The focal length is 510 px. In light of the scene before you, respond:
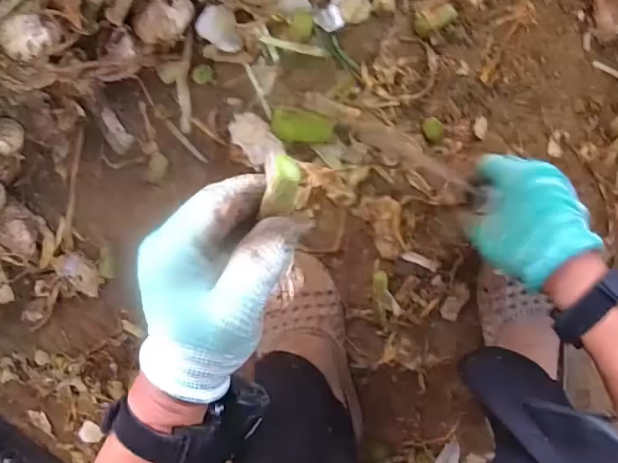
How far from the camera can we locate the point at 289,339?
0.440 metres

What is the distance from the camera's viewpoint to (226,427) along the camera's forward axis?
29.9cm

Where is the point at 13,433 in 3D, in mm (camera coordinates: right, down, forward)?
(-425, 298, 610)

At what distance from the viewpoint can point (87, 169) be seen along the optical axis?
0.473 meters

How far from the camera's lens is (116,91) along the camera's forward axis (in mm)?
439

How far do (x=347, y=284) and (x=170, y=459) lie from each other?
26.6 cm

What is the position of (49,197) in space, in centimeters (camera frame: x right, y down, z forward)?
(-27.0, -3.1, 48.5)

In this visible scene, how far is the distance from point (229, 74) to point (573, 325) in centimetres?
33.7

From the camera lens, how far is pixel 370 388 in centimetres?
49.4

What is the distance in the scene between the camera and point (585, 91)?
40.5 centimetres

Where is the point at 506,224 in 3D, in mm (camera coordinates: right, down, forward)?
(128, -4, 316)

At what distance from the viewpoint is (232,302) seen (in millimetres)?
231

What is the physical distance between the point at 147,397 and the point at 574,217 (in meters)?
0.281

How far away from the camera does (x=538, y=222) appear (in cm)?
30.3

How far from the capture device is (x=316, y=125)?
16.86 inches

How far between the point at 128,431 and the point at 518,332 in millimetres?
336
